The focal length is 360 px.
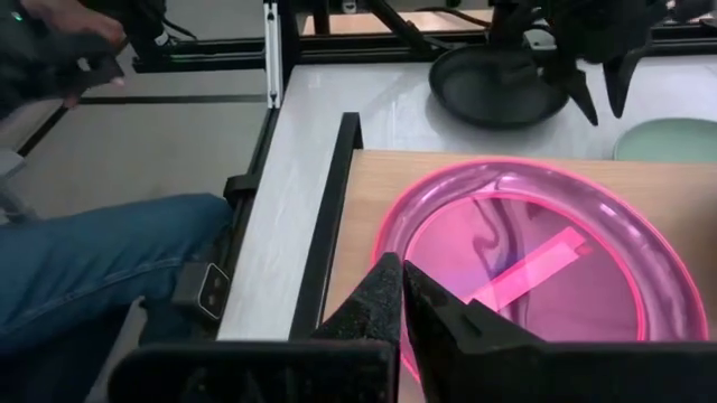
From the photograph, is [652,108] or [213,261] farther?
[652,108]

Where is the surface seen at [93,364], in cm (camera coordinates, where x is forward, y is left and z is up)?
(62.0, 46.3, -28.0)

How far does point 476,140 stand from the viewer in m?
0.477

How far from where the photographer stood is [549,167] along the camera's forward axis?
218 mm

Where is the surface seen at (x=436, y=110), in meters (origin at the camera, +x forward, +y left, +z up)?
(0.519, -0.107, 0.132)

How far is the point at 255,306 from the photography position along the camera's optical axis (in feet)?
1.148

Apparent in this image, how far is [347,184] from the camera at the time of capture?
24.0 cm

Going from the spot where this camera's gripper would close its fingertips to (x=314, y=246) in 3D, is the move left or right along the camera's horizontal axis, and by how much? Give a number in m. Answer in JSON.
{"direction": "left", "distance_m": 0.034}

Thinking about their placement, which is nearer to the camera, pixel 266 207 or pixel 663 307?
pixel 663 307

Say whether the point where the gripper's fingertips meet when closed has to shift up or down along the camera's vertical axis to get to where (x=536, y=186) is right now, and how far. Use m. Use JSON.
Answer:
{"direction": "up", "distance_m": 0.028}

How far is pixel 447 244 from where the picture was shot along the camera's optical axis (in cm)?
20.5

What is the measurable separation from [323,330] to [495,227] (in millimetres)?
169

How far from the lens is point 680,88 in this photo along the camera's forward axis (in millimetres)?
510

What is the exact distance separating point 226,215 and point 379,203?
34.6 cm

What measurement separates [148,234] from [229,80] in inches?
68.26

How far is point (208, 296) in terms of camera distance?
0.329 meters

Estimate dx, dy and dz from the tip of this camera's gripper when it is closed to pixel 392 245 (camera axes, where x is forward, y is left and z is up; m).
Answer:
(0.093, -0.007, -0.005)

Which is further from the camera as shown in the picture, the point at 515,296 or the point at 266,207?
the point at 266,207

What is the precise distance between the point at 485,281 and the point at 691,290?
0.091 m

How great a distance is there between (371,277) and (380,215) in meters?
0.140

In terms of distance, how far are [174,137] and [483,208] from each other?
6.218 feet

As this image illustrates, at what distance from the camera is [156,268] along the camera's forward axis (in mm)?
567

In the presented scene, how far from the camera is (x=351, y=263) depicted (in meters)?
0.207

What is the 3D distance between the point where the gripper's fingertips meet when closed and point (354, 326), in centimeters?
4.7

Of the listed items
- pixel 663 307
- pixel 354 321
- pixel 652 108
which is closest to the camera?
pixel 354 321

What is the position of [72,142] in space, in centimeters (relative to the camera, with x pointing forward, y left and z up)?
(183.1, 147.6, 30.5)

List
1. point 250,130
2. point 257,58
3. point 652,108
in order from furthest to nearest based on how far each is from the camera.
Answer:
point 250,130, point 257,58, point 652,108
